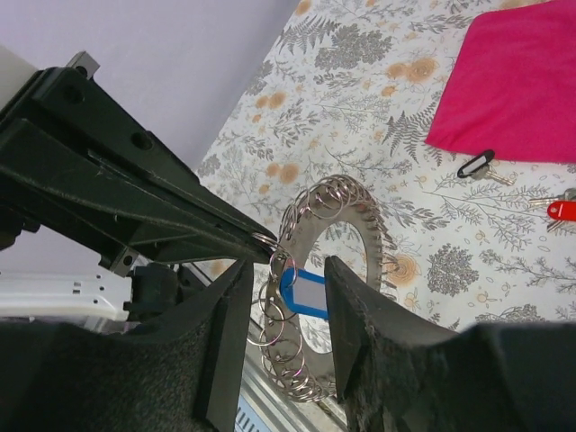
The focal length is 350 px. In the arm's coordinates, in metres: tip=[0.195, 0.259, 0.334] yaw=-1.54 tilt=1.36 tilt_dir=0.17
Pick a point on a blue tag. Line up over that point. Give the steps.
Blue tag: at (304, 296)
Where the gripper would land: (449, 339)
Gap right in the picture ≈ -0.020 m
Gap up in the picture ≈ -0.002 m
Picture right, in the arm's axes = (cos(yaw), sin(yaw)) = (cos(-1.54), sin(-1.54)) = (0.031, -1.000)
Picture up, in the arm's axes = (-sin(yaw), cos(yaw)) = (1.000, 0.031)
Move = gap right · picture right + gap up · picture up = -0.020 · (0.031, -1.000) + (-0.002) · (1.000, 0.031) = (-0.003, 0.020) m
New position = tip + move = (0.195, 0.259) + (-0.003, 0.020) = (0.192, 0.279) m
Distance to move = √((-0.003)² + 0.020²) = 0.02022 m
Lined up already (within 0.02 m)? 0.02022 ≥ 0.02, so no
